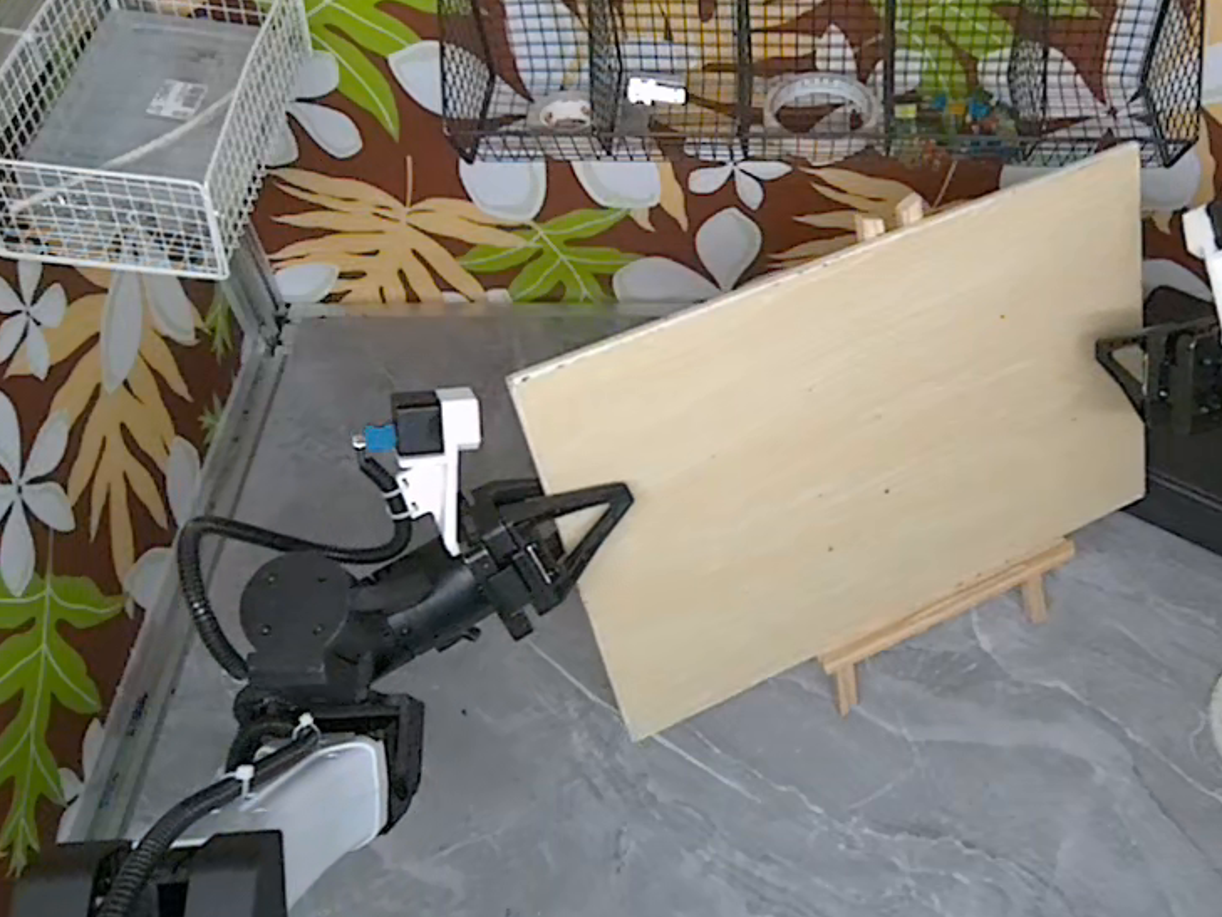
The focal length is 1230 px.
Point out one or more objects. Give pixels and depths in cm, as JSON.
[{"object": "white tape roll in basket", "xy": [815, 101], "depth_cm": 100.0}, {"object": "black wire basket", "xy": [751, 20], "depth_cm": 98.6}]
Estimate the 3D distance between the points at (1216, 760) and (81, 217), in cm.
88.2
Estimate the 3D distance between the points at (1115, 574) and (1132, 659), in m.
0.077
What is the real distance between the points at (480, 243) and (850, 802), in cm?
65.4
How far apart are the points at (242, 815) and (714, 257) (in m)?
0.797
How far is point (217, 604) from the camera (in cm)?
102.0
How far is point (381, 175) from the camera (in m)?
1.143
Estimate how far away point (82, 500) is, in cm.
95.9
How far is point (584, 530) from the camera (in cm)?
74.8
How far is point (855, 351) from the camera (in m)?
0.781
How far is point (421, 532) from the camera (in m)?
0.715
